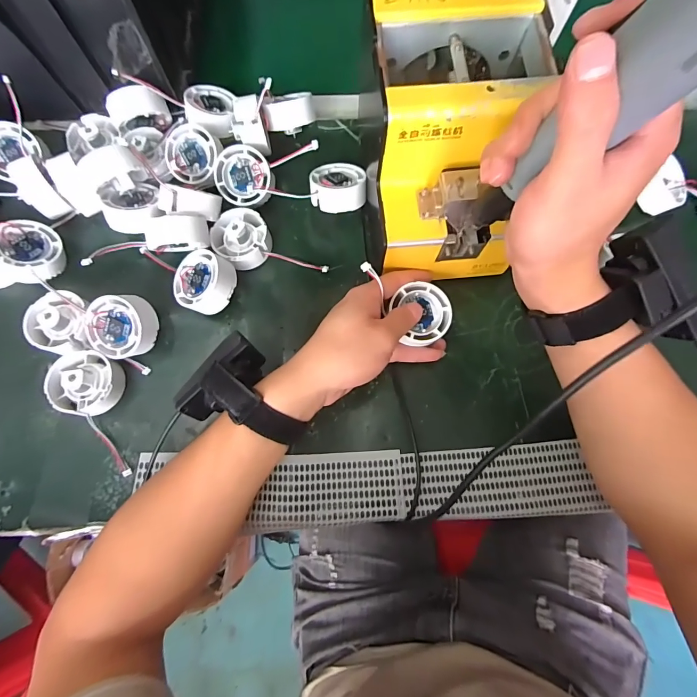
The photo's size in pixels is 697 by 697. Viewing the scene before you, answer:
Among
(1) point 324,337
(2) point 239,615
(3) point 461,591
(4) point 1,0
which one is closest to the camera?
(1) point 324,337

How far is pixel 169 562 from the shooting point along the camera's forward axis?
0.244 meters

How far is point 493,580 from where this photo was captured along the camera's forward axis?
1.599ft

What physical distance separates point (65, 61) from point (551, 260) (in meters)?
0.477

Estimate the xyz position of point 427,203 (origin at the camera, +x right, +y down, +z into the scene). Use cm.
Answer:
(6.3, -11.6, 30.1)

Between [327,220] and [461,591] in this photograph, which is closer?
[327,220]

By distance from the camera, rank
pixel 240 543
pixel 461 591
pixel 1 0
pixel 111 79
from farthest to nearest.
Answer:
1. pixel 240 543
2. pixel 461 591
3. pixel 111 79
4. pixel 1 0

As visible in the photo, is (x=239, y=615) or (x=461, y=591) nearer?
(x=461, y=591)

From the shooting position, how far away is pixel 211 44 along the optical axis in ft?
1.672

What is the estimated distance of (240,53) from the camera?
0.625 metres

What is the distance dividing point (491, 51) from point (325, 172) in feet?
0.542

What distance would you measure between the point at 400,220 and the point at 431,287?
0.212 ft

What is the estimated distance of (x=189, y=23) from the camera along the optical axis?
446mm

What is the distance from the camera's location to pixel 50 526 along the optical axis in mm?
311

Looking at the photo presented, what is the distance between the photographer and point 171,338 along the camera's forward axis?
1.169 ft

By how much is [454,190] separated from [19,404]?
1.381 feet

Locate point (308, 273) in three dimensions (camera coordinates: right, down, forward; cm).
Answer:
(-3.9, -7.3, 36.7)

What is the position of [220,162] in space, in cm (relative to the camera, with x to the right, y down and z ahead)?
(-12.4, -18.0, 36.5)

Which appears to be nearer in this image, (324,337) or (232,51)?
(324,337)

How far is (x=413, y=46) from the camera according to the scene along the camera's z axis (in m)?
0.281

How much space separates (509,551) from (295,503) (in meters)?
0.356

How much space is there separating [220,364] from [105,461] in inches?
5.93

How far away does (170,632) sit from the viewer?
2.969ft
